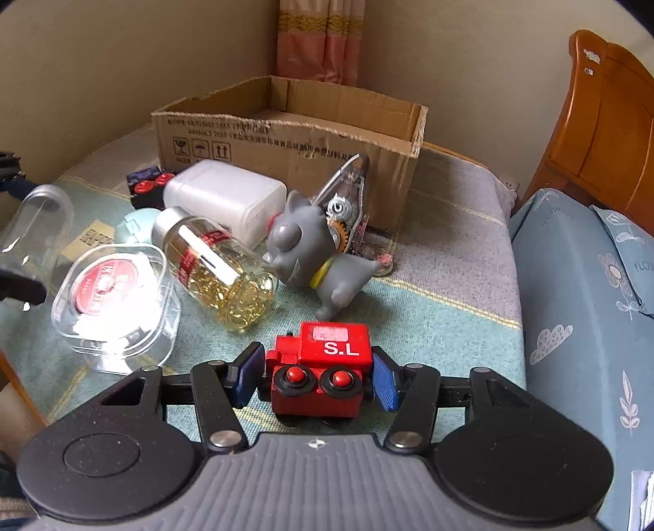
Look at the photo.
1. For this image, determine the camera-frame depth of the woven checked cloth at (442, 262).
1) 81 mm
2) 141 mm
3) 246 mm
3
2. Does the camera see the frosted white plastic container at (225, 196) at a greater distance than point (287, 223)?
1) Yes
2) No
1
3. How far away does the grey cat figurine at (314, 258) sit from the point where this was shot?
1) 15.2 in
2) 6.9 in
2
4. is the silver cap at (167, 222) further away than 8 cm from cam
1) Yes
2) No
1
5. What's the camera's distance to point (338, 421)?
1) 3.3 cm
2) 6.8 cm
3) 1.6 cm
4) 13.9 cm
4
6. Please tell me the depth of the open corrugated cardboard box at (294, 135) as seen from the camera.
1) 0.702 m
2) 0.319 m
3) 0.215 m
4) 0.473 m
3
